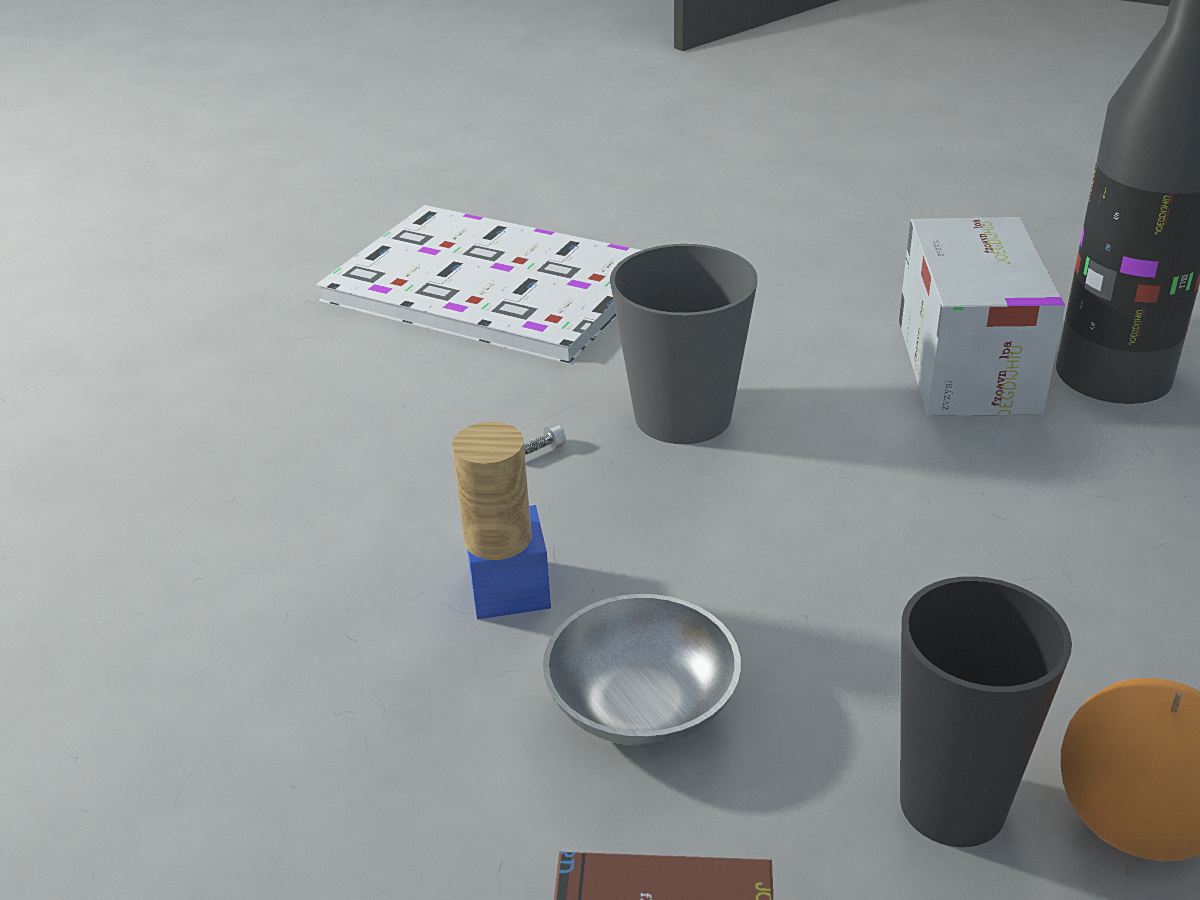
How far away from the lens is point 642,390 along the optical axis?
2.728ft

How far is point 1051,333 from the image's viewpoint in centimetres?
82.4

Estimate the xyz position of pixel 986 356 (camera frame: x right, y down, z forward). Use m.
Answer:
(0.245, -0.059, 0.835)

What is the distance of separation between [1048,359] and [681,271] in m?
0.239

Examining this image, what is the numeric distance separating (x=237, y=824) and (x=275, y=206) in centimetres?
67.5

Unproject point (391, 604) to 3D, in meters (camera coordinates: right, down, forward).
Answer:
(-0.116, 0.086, 0.734)

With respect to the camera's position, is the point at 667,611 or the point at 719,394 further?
the point at 719,394

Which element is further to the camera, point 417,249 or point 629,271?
point 417,249

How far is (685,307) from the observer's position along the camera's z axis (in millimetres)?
867

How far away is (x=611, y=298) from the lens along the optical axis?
0.974 m

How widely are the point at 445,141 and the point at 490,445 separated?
661 millimetres

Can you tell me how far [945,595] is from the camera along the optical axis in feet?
1.880

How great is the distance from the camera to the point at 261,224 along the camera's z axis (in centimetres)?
112.7

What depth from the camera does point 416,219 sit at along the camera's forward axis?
109.1cm

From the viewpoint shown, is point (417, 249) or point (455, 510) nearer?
point (455, 510)

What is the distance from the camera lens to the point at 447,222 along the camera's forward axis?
1.085m

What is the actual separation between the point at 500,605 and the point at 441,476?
137 mm
